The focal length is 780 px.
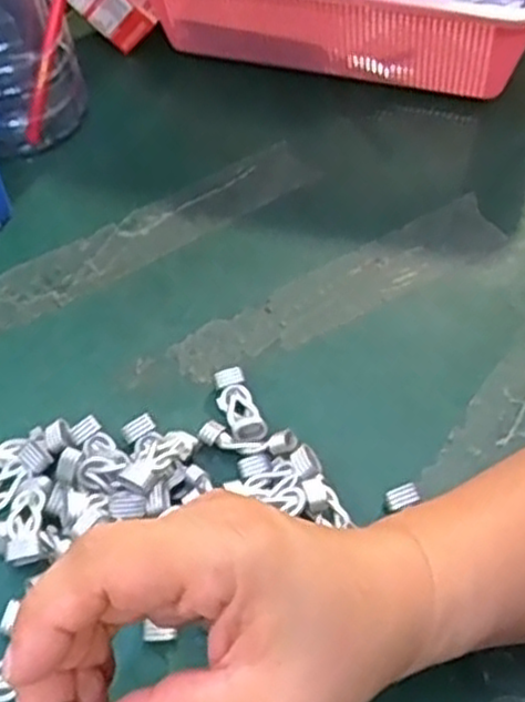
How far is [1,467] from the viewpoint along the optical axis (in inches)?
14.43

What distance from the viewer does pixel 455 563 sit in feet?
0.810

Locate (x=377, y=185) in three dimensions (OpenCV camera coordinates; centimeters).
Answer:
(7.1, -10.2, 48.2)

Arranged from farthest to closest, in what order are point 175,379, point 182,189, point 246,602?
1. point 182,189
2. point 175,379
3. point 246,602

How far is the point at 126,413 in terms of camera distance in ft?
1.267

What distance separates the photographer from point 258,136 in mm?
518

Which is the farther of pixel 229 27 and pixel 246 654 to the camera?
pixel 229 27

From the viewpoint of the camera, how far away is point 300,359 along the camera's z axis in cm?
40.0

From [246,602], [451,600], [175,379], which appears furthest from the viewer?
[175,379]

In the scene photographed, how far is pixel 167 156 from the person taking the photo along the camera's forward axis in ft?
1.692

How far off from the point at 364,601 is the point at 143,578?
6.6 centimetres

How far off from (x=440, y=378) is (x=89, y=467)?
0.174 meters

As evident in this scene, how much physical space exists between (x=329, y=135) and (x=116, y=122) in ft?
0.497

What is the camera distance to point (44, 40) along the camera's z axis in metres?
0.488

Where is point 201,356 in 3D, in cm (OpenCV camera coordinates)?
(-3.2, 0.3, 40.8)

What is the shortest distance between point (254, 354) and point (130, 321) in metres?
0.072

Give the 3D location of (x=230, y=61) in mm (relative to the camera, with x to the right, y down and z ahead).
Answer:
(-23, -207, 558)

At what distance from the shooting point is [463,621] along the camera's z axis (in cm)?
24.5

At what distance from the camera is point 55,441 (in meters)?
0.368

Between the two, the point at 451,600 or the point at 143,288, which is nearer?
the point at 451,600

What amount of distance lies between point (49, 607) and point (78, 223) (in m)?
0.313

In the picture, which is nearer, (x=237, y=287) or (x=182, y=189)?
(x=237, y=287)

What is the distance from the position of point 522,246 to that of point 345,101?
167mm
